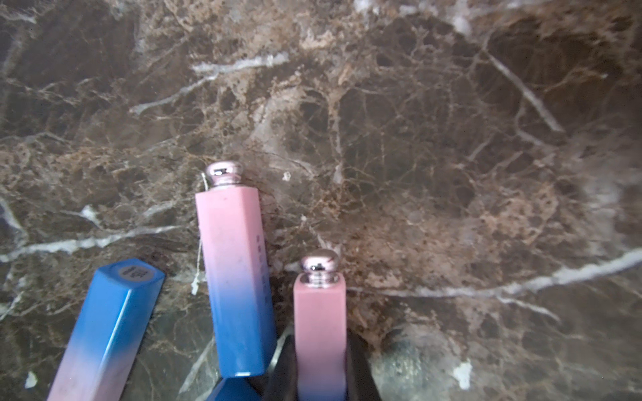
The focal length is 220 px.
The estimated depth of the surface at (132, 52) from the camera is 11 centimetres.
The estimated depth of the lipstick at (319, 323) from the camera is 8 centimetres.
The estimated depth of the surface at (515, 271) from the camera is 10 centimetres.
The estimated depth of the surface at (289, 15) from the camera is 11 centimetres.
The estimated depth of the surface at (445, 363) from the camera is 10 centimetres.
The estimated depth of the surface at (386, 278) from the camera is 10 centimetres.
